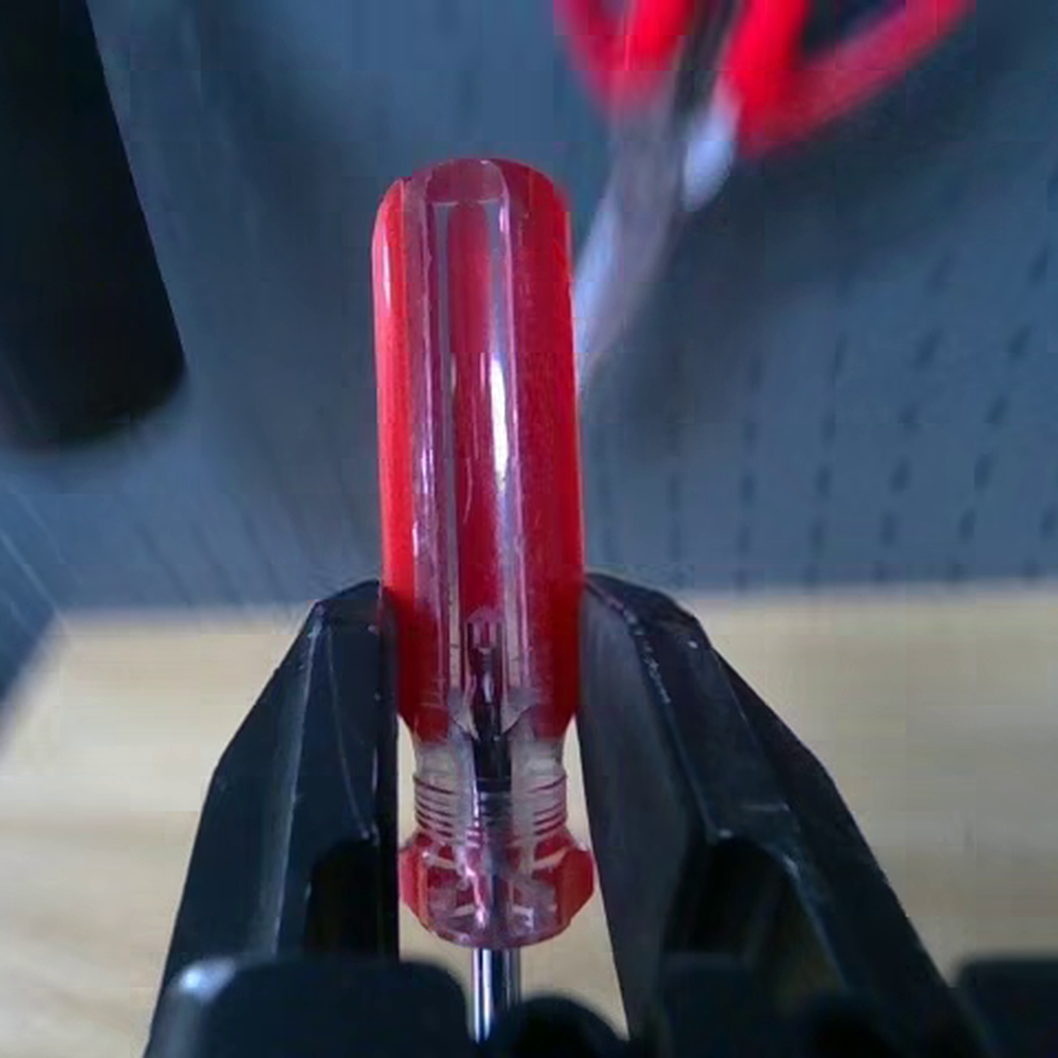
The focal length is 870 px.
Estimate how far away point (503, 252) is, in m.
0.102
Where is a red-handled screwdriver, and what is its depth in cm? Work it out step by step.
Pixel: (477, 549)
Edges: (469, 159), (495, 945)
Size in pixels = √((495 − 469)² + (945 − 159)²) = 786 px
Real size ≈ 9.2 cm
Distance = focal length × real size / size in pixels = 870 × 9.2 / 786 = 10.2 cm
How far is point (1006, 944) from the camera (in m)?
0.227
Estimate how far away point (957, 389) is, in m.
0.260
